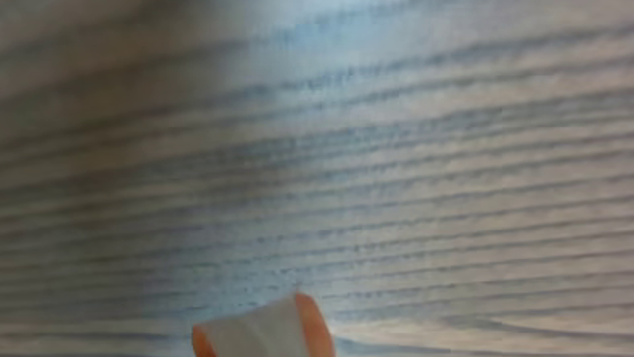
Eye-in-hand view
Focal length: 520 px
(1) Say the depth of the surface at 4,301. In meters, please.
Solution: Close to 0.172 metres.
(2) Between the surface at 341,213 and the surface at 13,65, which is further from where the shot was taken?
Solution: It's the surface at 341,213.
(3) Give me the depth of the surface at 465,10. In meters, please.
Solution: 0.173 metres.
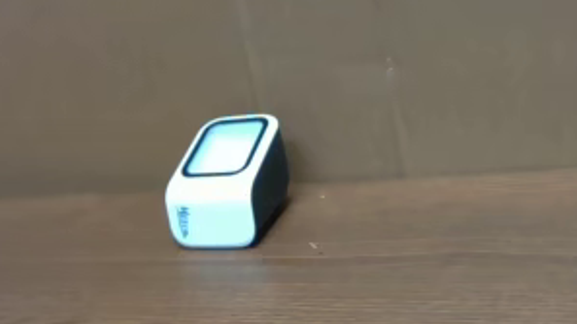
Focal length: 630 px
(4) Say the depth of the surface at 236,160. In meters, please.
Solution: Close to 0.591 metres.
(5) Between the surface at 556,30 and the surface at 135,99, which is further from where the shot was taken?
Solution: It's the surface at 135,99.
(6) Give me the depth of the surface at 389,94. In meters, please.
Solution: 0.622 metres.
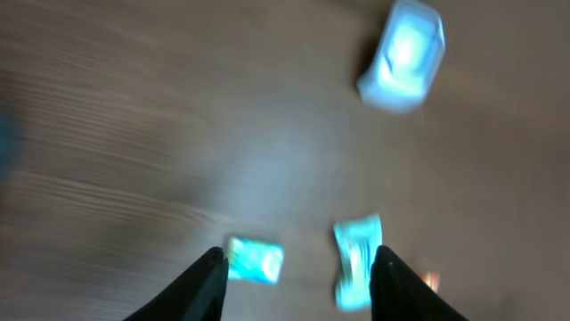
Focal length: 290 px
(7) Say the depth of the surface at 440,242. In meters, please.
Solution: Close to 0.504 metres.
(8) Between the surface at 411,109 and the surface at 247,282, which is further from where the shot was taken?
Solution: It's the surface at 411,109.
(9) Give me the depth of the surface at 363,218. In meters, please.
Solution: 0.465 metres.
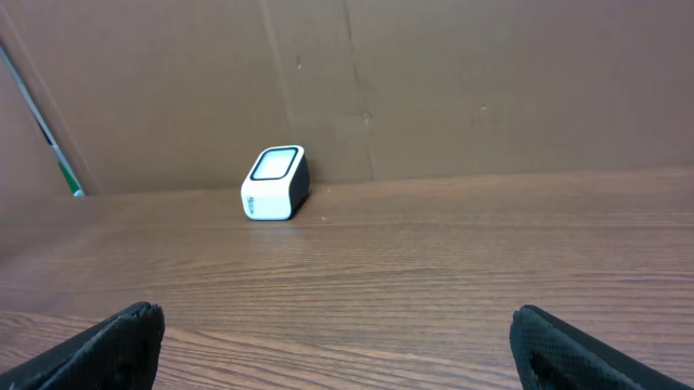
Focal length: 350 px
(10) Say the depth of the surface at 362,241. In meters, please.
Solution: Close to 0.476 metres.
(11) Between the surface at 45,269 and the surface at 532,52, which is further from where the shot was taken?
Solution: It's the surface at 45,269.
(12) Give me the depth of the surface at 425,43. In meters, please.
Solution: 0.530 metres.
